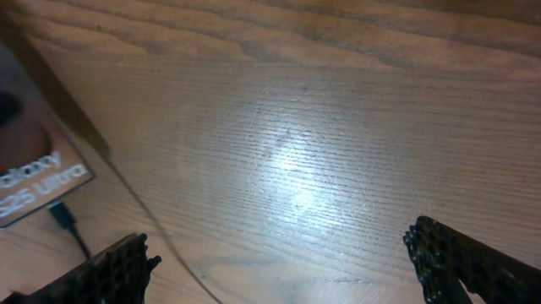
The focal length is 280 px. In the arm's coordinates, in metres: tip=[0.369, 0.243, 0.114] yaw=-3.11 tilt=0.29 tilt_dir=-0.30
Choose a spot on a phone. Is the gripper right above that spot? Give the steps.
Phone: at (38, 181)
Where the gripper would land: (314, 145)
Offset right in the image ≈ -0.210 m
Offset up in the image ≈ -0.031 m
Image right, in the arm's axes = (cos(yaw), sin(yaw)) = (cos(-3.11), sin(-3.11)) = (-1.000, -0.032)
Image up, in the arm's axes = (-sin(yaw), cos(yaw)) = (0.032, -1.000)
Move = offset right × image right + offset up × image up = -0.210 × (-1.000, -0.032) + (-0.031) × (0.032, -1.000) = (0.209, 0.038) m
New position = tip + move = (0.369, 0.243) + (0.209, 0.038) = (0.578, 0.281) m
Distance to move = √(0.209² + 0.038²) = 0.212 m
Lined up (within 0.02 m)? 0.212 ≥ 0.02, so no
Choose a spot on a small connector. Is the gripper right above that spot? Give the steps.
Small connector: at (63, 218)
Where the gripper would land: (314, 145)
Offset right in the image ≈ -0.292 m
Offset up in the image ≈ -0.121 m
Image right, in the arm's axes = (cos(yaw), sin(yaw)) = (cos(-3.11), sin(-3.11)) = (-1.000, -0.032)
Image up, in the arm's axes = (-sin(yaw), cos(yaw)) = (0.032, -1.000)
Move = offset right × image right + offset up × image up = -0.292 × (-1.000, -0.032) + (-0.121) × (0.032, -1.000) = (0.288, 0.130) m
New position = tip + move = (0.369, 0.243) + (0.288, 0.130) = (0.657, 0.373) m
Distance to move = √(0.288² + 0.130²) = 0.316 m
Lined up (within 0.02 m)? 0.316 ≥ 0.02, so no
